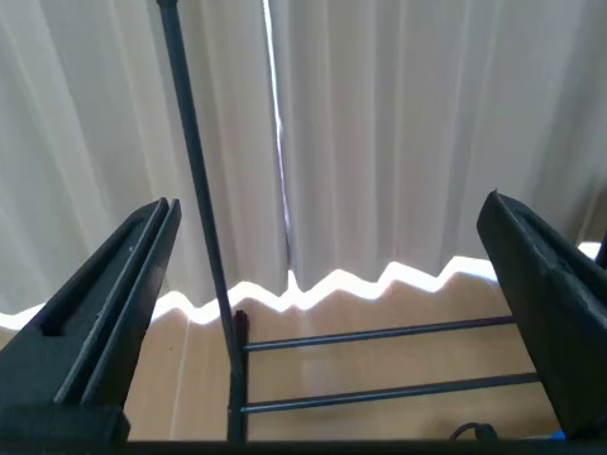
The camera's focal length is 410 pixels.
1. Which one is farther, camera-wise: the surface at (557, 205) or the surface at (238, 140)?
the surface at (557, 205)
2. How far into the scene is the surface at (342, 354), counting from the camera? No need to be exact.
96 centimetres
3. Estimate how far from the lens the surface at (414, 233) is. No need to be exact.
106 centimetres
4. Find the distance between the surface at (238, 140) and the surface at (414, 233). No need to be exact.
50 centimetres
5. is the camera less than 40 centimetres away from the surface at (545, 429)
no
